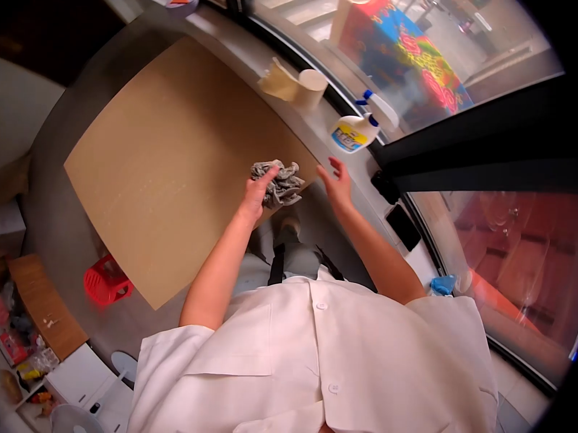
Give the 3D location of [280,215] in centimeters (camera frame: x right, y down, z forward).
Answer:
(-5.4, -0.8, 136.4)

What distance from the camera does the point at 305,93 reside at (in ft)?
1.71

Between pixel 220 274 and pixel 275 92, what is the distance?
49.4 centimetres

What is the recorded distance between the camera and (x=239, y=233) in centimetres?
40.5

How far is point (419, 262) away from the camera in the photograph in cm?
66.3

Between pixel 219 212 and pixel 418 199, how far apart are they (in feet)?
2.28

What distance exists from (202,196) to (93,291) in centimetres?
107.0

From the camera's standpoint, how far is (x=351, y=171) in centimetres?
63.9

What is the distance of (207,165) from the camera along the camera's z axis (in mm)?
739

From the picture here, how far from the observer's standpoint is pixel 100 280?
0.91 m

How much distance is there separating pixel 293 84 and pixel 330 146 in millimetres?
213

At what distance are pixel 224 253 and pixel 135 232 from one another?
626 millimetres

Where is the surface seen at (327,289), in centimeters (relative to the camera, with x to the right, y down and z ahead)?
(5.1, 9.3, 27.3)

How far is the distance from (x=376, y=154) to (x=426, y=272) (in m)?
0.45

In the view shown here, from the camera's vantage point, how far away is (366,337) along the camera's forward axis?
0.19 meters

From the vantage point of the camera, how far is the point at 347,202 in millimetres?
447

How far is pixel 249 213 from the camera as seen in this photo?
428 mm

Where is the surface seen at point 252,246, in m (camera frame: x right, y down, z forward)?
(-0.208, 0.171, 1.263)
